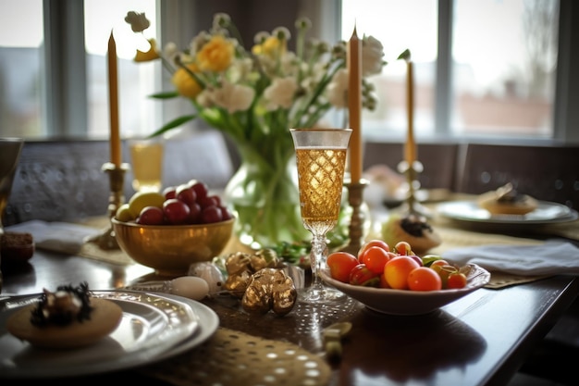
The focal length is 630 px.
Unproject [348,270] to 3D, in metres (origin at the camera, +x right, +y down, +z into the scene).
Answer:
(0.09, 0.12, 0.96)

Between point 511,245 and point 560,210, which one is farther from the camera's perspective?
point 560,210

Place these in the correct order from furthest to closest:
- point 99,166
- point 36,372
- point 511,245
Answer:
point 99,166 > point 511,245 > point 36,372

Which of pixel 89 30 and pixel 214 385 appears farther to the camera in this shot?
pixel 89 30

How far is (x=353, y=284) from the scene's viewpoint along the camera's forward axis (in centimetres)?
93

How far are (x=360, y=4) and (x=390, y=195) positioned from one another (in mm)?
2792

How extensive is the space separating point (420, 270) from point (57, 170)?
151 cm

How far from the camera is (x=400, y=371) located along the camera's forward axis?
0.73 metres

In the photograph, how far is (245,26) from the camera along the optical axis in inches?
190

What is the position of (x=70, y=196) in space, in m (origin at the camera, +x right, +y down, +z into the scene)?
(-0.71, 0.01, 2.07)

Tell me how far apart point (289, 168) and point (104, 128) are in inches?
90.6

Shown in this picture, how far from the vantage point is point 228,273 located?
1097mm

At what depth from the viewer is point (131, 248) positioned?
46.7 inches

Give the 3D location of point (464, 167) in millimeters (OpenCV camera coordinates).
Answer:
(717, -106, 2596)

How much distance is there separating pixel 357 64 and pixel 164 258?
21.3 inches

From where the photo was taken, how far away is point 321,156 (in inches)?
40.6

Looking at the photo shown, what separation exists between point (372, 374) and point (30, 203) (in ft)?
4.94

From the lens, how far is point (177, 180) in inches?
103

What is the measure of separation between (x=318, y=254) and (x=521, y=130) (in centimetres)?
368

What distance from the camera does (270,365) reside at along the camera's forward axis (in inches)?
29.4

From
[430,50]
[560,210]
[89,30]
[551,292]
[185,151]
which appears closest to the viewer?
[551,292]

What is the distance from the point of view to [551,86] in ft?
13.4
